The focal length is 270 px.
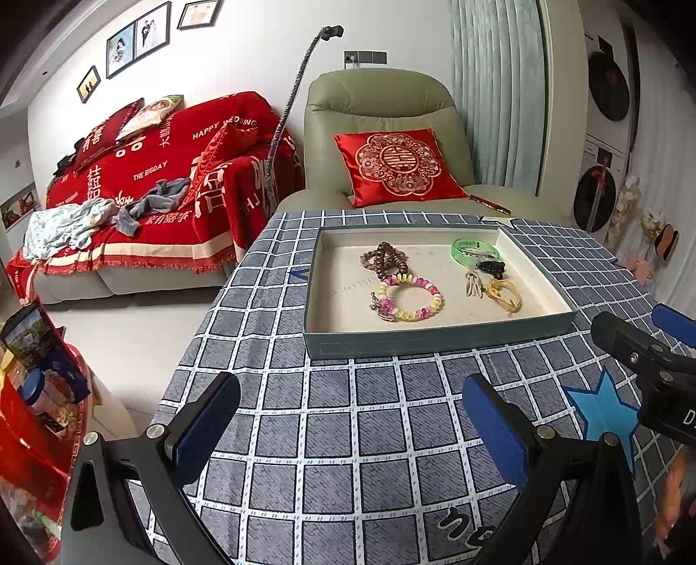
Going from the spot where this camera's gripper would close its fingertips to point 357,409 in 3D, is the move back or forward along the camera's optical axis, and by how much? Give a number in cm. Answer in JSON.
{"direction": "forward", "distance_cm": 6.6}

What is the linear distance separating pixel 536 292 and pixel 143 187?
189.9 centimetres

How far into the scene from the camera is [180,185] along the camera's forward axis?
972 mm

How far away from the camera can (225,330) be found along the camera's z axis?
0.884ft

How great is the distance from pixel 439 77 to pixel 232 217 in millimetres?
1518

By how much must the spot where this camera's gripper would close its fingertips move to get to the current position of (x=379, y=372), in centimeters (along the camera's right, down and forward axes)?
(2.5, 3.0, 9.3)

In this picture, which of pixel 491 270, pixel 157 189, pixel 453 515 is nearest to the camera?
pixel 453 515

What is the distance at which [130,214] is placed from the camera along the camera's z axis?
87.1 cm

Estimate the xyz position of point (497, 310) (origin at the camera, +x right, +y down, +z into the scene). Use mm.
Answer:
(165, 15, 271)

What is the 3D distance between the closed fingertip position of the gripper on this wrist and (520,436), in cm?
8.6

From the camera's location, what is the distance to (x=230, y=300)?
0.991 feet

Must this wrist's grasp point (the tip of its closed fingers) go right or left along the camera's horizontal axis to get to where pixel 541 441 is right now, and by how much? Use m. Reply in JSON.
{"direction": "right", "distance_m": 0.058}

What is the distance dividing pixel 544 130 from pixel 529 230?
2.532 feet

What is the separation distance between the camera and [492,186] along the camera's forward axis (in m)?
0.926

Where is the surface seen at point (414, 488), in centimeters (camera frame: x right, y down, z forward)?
(4.2, 12.8, 14.3)

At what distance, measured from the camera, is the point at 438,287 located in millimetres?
305

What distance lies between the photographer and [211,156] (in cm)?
83.3

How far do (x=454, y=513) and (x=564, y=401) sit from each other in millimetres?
146

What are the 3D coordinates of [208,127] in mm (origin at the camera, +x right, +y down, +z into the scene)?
(-792, -947, 1115)

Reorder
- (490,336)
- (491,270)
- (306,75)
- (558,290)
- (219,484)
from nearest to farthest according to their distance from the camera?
(219,484), (490,336), (558,290), (491,270), (306,75)

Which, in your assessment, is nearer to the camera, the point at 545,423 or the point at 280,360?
the point at 545,423

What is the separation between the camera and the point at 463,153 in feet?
3.413

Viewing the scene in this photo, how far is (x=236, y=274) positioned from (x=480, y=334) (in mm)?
307

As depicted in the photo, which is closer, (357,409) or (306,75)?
(357,409)

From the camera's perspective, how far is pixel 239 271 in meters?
0.351

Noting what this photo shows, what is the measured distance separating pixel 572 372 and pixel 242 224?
2.981 ft

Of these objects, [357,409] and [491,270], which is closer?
[357,409]
